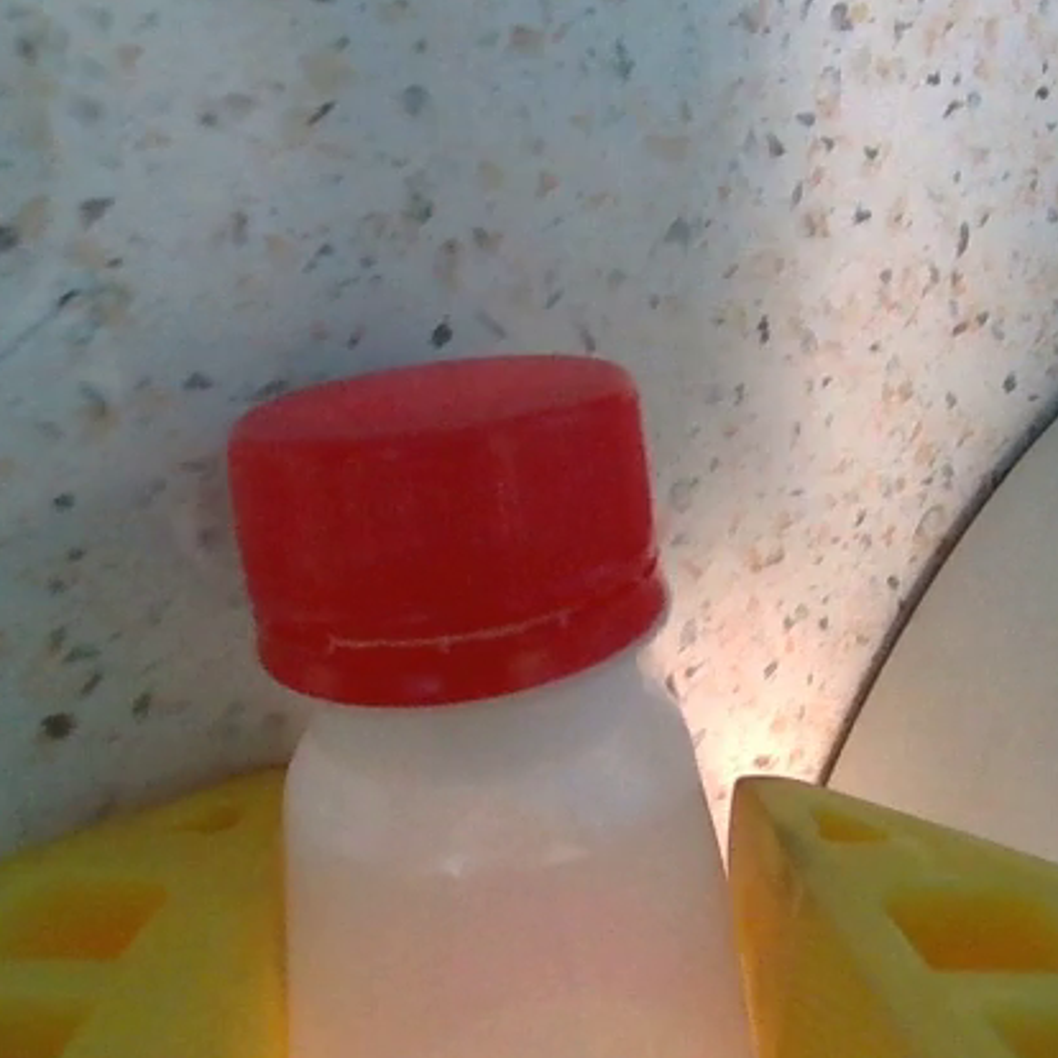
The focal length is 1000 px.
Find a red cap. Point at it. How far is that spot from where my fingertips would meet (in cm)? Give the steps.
Where the fingertips would meet: at (527, 826), depth ≈ 9.3 cm
Red cap: at (443, 520), depth ≈ 6.7 cm
Forward = object depth − fingertip depth = 6.7 − 9.3 = -2.6 cm
Right of the fingertips ≈ -0.6 cm
Down from the fingertips ≈ -3.0 cm
Total distance = √(forward² + right² + down²) = √((-2.6)² + (-0.6)² + (-3.0)²) = 4.0 cm
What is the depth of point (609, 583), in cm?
7.3
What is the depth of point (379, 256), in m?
0.084
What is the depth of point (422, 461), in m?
0.066
